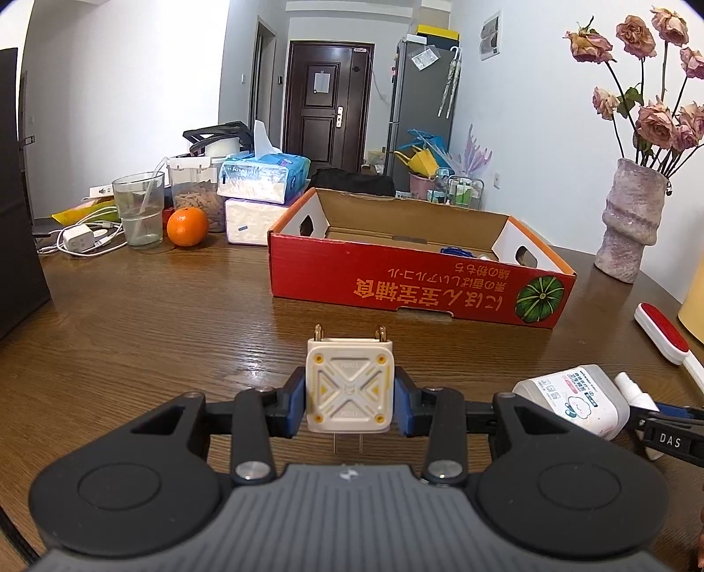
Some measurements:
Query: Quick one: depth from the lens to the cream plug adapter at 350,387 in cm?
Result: approximately 12 centimetres
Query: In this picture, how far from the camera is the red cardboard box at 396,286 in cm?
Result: approximately 32 centimetres
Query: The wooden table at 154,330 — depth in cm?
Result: approximately 27 centimetres
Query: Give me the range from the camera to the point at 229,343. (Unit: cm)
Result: approximately 27 centimetres
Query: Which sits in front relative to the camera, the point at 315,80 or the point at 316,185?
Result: the point at 316,185
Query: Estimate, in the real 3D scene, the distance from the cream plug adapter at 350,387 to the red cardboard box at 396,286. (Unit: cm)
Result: approximately 21 centimetres
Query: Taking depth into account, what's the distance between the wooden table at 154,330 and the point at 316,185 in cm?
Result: approximately 160 centimetres
